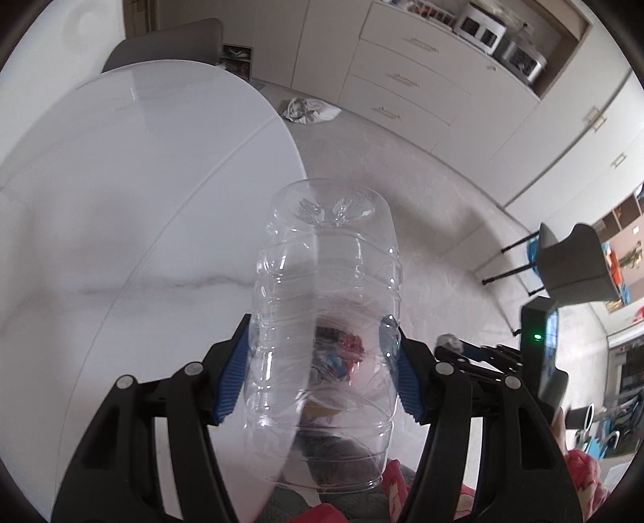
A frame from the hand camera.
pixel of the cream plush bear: Not in view
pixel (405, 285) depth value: 116 cm
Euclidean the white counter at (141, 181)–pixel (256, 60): 190 cm
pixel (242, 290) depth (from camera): 26 cm
